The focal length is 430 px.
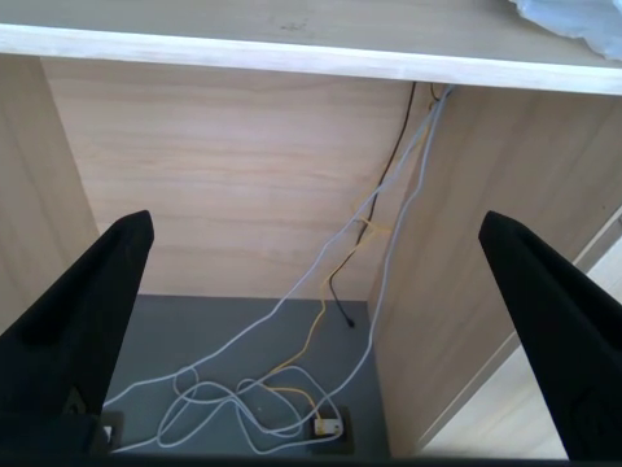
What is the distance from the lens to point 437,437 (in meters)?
0.73

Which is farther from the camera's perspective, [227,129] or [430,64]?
[227,129]

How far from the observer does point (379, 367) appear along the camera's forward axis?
1.02 meters

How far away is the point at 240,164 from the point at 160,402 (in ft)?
1.83

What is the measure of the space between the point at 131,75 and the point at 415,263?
601 millimetres

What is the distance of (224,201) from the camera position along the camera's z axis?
2.931 feet

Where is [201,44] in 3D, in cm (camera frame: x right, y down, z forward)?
(-6.4, -11.0, 25.3)

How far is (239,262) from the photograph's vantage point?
102.4cm

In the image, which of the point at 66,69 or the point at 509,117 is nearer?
the point at 509,117

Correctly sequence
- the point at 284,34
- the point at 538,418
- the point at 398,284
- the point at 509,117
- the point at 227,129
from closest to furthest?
the point at 284,34 < the point at 509,117 < the point at 538,418 < the point at 227,129 < the point at 398,284

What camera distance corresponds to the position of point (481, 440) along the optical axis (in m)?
0.73

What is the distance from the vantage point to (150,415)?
91.9cm

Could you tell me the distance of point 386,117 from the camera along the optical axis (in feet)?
2.56

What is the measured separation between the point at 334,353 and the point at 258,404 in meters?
0.22

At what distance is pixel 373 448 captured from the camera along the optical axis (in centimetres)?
93.2

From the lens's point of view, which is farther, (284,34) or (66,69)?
(66,69)

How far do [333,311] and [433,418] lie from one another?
1.375 ft

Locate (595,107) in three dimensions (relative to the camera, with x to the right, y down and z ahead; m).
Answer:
(0.275, -0.122, 0.433)

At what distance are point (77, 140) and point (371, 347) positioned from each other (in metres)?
0.79

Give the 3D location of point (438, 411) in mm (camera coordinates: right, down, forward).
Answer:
(213, 298, 718)

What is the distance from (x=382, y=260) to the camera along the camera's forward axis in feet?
3.33

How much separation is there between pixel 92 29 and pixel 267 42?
0.335 feet

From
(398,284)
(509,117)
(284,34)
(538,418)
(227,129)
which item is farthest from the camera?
(398,284)
